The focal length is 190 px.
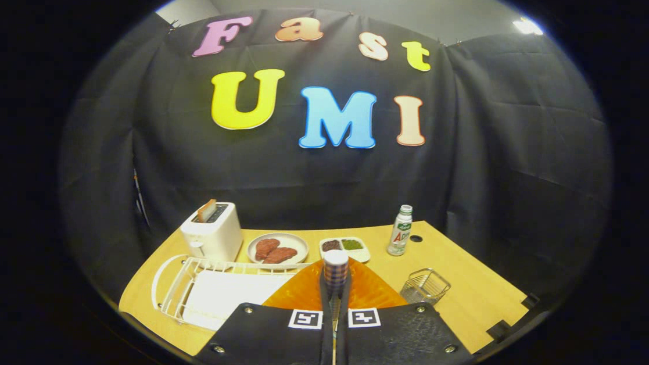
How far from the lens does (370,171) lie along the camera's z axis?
88.3 centimetres

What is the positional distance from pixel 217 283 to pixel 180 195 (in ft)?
1.753

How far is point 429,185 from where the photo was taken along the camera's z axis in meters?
0.973

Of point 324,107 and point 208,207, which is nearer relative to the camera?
point 208,207

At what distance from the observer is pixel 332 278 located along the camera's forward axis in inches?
3.85

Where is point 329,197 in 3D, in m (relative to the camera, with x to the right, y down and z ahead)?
(0.021, 0.077, 0.862)

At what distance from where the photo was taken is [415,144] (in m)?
0.902

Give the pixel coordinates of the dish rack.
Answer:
(189,282)

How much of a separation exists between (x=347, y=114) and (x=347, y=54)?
0.368m

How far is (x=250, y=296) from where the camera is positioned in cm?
35.7

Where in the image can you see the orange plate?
(368, 290)

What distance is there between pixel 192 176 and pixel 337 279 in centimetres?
83.1

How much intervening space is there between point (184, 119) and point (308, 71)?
1.957 ft

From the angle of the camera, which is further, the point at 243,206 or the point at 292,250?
the point at 243,206

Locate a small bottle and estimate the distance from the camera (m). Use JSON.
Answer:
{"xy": [400, 231], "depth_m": 0.530}

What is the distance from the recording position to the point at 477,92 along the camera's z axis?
2.194 ft

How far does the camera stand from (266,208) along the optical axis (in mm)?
803

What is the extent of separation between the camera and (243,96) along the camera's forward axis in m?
0.672

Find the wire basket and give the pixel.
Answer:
(425, 285)

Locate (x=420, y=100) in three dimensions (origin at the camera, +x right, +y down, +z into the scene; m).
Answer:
(0.517, -0.521, 0.852)

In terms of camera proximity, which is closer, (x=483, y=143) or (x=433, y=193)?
(x=483, y=143)

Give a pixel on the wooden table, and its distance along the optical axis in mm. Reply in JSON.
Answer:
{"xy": [460, 293], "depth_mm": 324}

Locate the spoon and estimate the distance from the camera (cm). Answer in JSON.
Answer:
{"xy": [336, 270], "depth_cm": 9.6}
